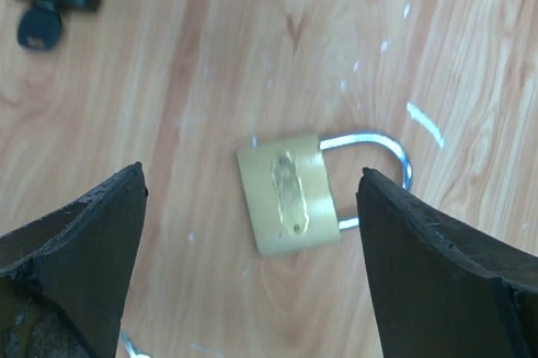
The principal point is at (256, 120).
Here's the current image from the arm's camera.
Q: In inches, how far is the padlock from the fingertips along x, y and z, given camera axes x right, y down, z forward? Positive values mean it lies in that axis's positive direction from the fingertips.
A: [1.0, 1.7, 5.1]
Q: Estimate the position of the key with respect to the gripper's fingertips: three numbers x, y, z in inches, camera axes x right, y down, z forward.
A: [-2.8, 5.1, 5.7]
